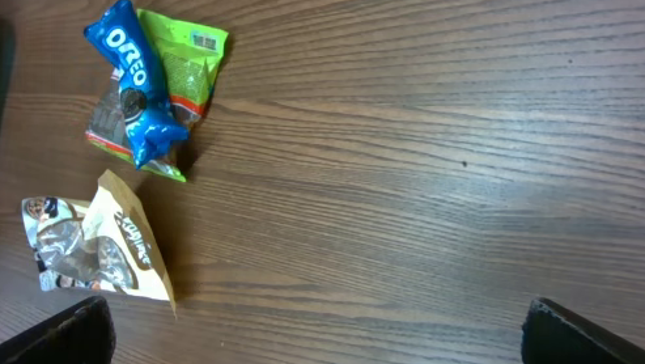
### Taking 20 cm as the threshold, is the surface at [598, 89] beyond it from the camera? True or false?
True

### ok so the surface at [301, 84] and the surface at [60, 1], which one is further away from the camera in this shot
The surface at [60, 1]

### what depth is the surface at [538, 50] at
31.4 cm

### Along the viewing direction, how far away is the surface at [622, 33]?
29.2 cm

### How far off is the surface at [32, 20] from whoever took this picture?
56.7 cm

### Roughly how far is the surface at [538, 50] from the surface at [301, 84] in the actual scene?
19.8 cm

